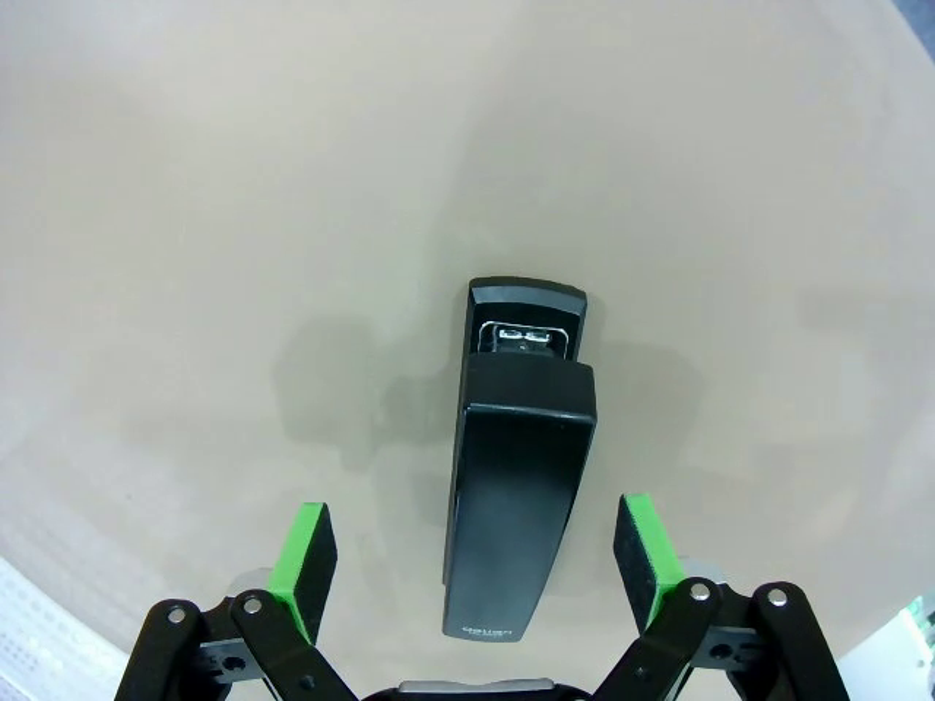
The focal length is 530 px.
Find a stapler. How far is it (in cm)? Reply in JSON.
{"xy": [519, 489], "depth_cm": 11.6}
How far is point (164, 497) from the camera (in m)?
0.191
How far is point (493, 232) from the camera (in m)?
0.139
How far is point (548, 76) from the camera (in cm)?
12.0
